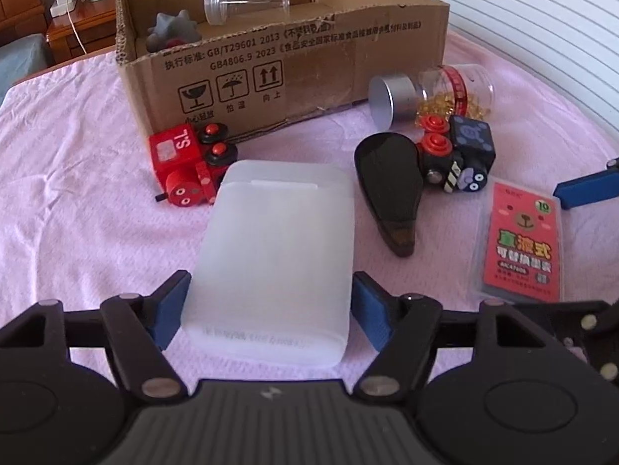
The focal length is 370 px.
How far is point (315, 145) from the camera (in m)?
0.248
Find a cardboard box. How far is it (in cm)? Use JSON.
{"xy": [256, 74], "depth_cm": 22.7}
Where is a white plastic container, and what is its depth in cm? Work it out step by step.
Pixel: (270, 290)
Endpoints: (198, 257), (352, 268)
Apparent span = sqrt((352 - 198)**2 + (268 - 257)**2) = 154 px
Actual span ~ 5.4 cm
Depth = focal length * actual span / apparent span = 370 * 5.4 / 154 = 13.0 cm
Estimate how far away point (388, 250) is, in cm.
18.3
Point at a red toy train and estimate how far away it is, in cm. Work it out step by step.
Pixel: (190, 162)
Endpoints: (153, 169), (236, 158)
Apparent span = sqrt((236 - 153)**2 + (169 - 158)**2) = 84 px
Actual span ~ 4.8 cm
Depth = focal length * actual span / apparent span = 370 * 4.8 / 84 = 21.1 cm
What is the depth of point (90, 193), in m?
0.230
